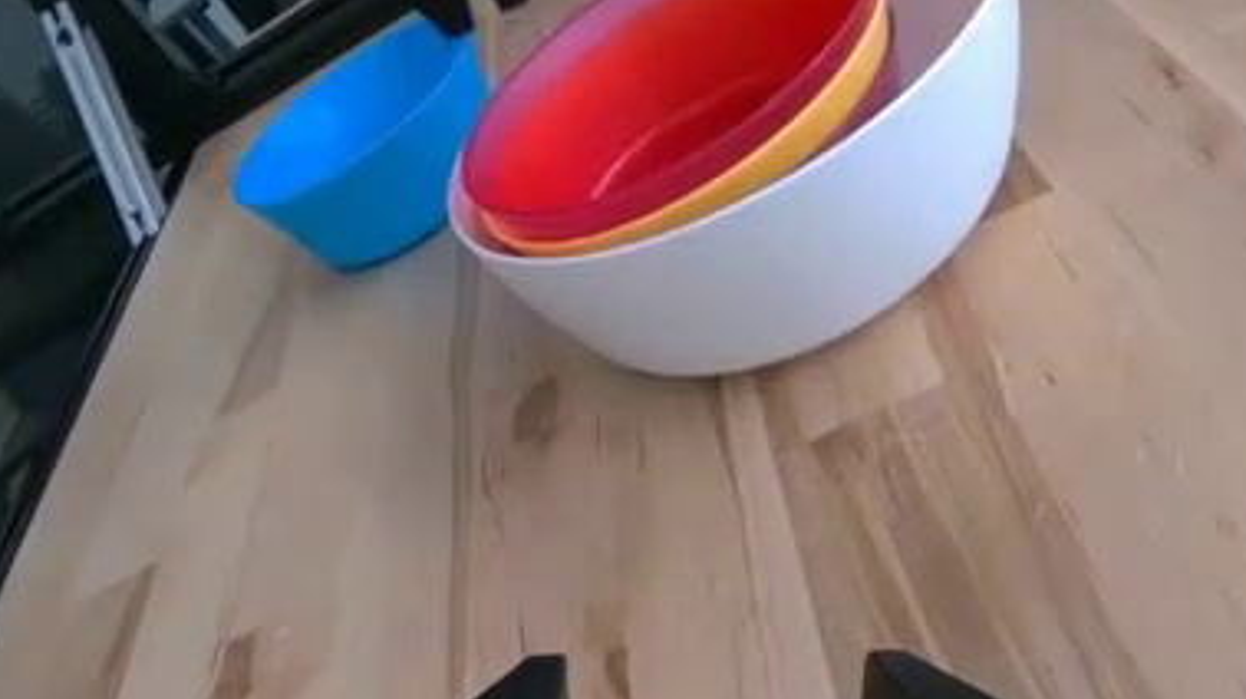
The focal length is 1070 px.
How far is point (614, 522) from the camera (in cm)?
27.7
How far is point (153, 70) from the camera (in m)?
0.669
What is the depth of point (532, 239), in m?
0.263
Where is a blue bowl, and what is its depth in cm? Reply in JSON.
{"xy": [341, 176], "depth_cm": 40.3}
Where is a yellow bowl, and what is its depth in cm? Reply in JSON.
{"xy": [802, 133], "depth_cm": 23.6}
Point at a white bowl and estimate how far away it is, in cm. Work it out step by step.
Location: (716, 298)
Edge pixels: (540, 312), (1017, 59)
Size in the image = √((1017 − 540)² + (312 − 59)²) = 540 px
Physical size ≈ 12.5 cm
Depth = focal length × physical size / size in the image = 1070 × 12.5 / 540 = 24.8 cm
